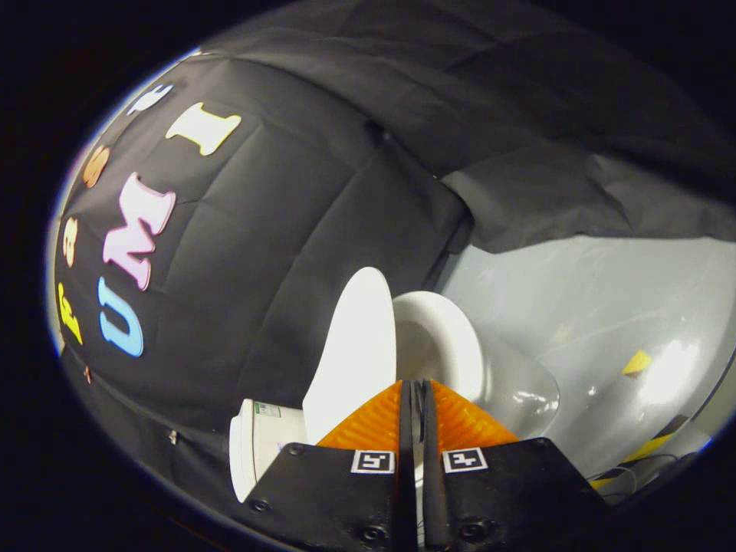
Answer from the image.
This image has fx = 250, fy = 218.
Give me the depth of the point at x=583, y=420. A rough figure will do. around 28cm
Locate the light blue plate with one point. not in this picture
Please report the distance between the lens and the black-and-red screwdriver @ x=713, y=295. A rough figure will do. not visible
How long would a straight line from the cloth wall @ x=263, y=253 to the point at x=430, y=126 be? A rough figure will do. around 62cm
